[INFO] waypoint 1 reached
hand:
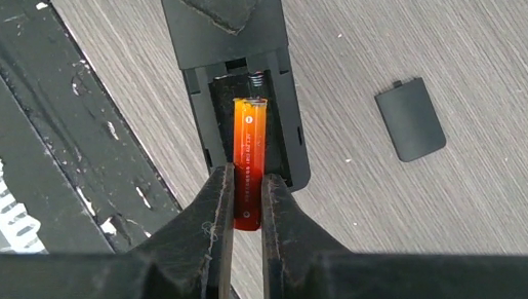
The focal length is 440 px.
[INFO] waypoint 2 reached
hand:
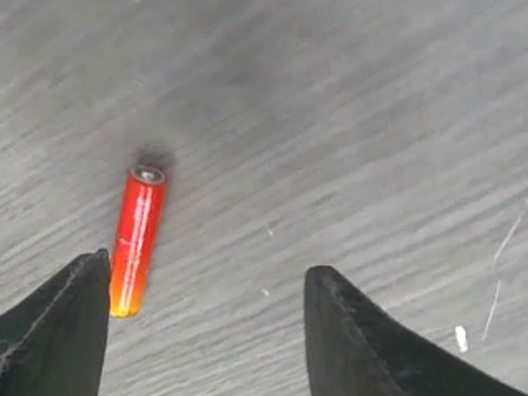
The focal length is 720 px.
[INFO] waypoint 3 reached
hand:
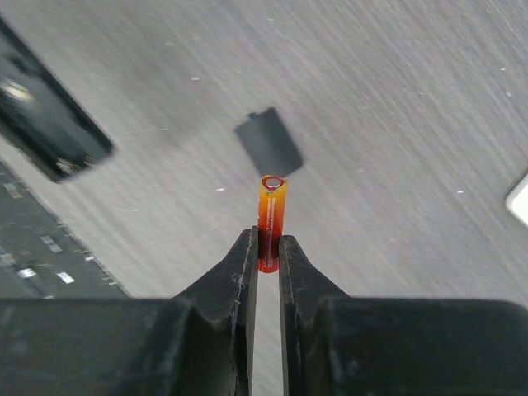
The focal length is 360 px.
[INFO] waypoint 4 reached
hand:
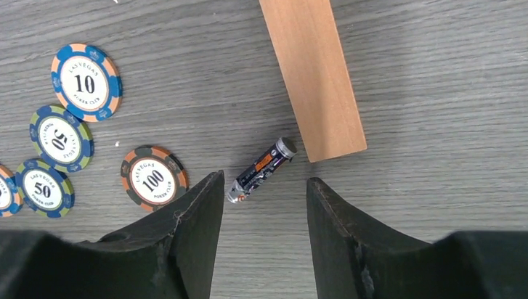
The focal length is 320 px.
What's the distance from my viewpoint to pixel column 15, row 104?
From where the picture was taken, pixel column 15, row 104 is about 18.1 centimetres away.
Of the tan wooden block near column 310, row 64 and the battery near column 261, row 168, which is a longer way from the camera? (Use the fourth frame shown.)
Of the tan wooden block near column 310, row 64 and the battery near column 261, row 168, the one with the larger depth is the battery.
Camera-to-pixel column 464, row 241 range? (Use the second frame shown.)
Pixel column 464, row 241 sits 18.2 centimetres from the camera.
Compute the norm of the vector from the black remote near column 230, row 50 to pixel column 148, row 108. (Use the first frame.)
Measured point to point, the black remote near column 230, row 50 and pixel column 148, row 108 are 20.7 centimetres apart.
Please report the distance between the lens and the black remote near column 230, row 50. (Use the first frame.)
The camera's distance to the black remote near column 230, row 50 comes out to 14.5 centimetres.
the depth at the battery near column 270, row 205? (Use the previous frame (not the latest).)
Measured from the camera, the battery near column 270, row 205 is 13.2 centimetres away.
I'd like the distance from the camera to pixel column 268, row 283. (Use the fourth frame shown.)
In camera coordinates, pixel column 268, row 283 has a depth of 18.2 centimetres.
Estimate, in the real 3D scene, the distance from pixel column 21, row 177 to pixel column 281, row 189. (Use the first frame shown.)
The straight-line distance between pixel column 21, row 177 and pixel column 281, row 189 is 29.0 centimetres.
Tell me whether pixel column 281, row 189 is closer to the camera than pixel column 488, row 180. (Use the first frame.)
Yes.
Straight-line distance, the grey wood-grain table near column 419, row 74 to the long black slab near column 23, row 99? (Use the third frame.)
The vector from the grey wood-grain table near column 419, row 74 to the long black slab near column 23, row 99 has a length of 28.0 centimetres.
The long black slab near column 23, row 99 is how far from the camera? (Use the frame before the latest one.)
The camera is separated from the long black slab near column 23, row 99 by 15.1 centimetres.
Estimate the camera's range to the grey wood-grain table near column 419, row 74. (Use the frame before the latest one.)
The grey wood-grain table near column 419, row 74 has a depth from the camera of 29.6 centimetres.
